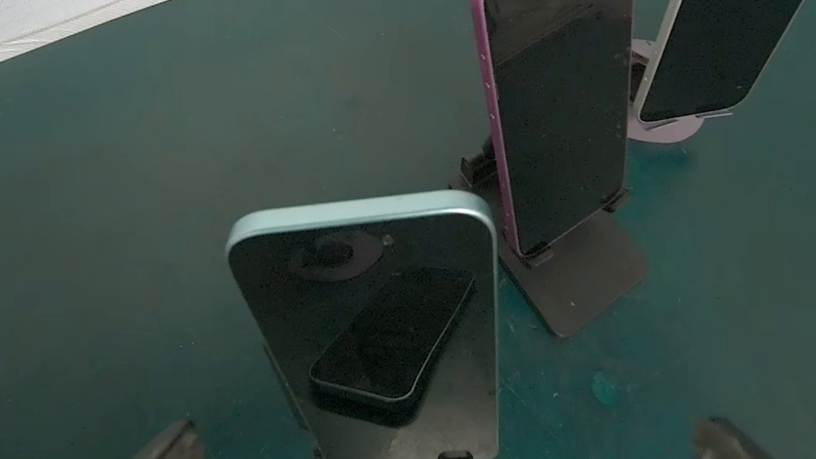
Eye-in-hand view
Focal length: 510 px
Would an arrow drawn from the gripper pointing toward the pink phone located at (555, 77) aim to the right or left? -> right
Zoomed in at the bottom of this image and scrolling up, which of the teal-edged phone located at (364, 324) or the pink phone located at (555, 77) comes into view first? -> the teal-edged phone
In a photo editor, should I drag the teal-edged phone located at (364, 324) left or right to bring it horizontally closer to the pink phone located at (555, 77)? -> right
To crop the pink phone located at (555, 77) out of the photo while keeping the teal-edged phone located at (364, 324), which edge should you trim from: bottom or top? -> top
